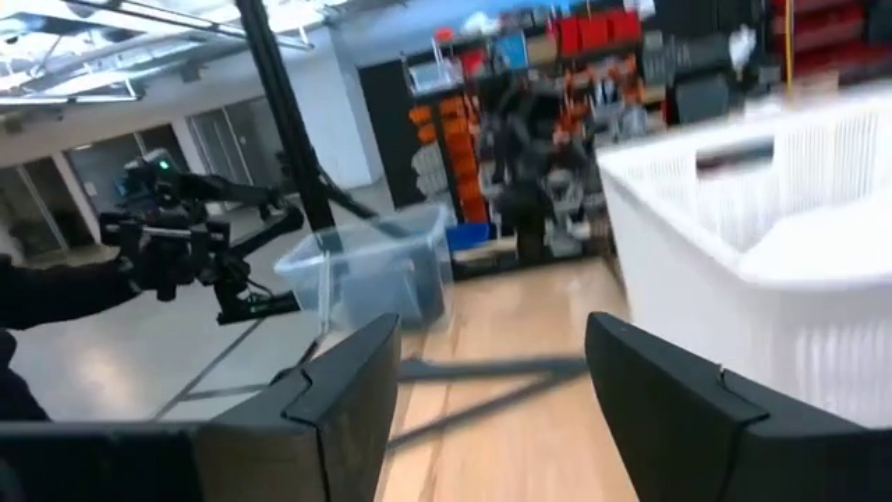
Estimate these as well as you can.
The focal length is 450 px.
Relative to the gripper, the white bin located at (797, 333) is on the right.
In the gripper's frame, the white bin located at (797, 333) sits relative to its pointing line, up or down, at 4.1 centimetres down.
